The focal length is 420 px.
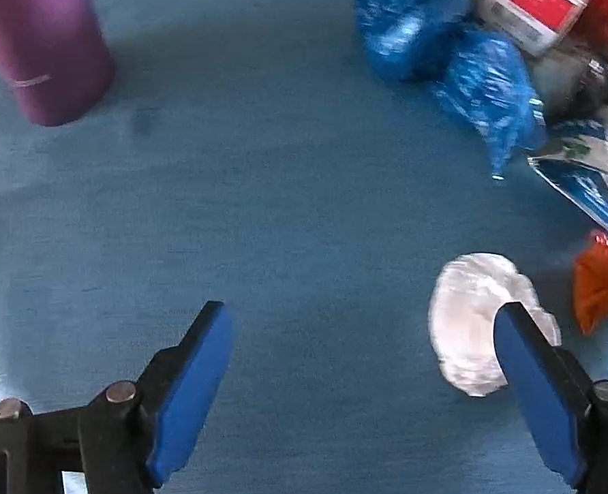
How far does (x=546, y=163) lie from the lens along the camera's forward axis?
0.593ft

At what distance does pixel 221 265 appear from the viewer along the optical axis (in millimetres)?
188

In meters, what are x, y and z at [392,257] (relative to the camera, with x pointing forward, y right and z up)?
(0.192, 0.041, -0.005)

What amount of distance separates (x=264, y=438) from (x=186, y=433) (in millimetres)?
93

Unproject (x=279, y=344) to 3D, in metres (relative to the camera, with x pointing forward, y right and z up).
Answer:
(0.177, -0.011, -0.042)

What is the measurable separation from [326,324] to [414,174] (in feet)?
0.296

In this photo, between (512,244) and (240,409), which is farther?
(512,244)

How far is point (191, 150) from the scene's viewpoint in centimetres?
20.9

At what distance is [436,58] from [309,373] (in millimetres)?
176

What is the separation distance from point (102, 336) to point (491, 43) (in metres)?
0.230

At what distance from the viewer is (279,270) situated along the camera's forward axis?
18.8 centimetres

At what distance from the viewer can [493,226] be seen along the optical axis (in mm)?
199

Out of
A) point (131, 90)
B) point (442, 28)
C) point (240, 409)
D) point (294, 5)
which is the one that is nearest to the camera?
point (240, 409)

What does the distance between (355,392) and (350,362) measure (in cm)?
1.3

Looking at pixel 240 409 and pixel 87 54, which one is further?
pixel 87 54

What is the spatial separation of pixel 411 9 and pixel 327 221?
0.119 metres

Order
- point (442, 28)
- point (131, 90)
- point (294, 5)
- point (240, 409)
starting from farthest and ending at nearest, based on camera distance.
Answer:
point (294, 5) > point (131, 90) > point (442, 28) > point (240, 409)

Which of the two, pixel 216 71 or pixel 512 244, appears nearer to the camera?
pixel 512 244

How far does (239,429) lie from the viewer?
16.3 centimetres

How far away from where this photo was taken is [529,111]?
6.54 inches

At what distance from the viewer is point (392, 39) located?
0.650 feet

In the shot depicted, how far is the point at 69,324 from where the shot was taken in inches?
6.86

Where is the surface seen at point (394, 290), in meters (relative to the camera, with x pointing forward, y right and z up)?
(0.186, 0.040, -0.020)
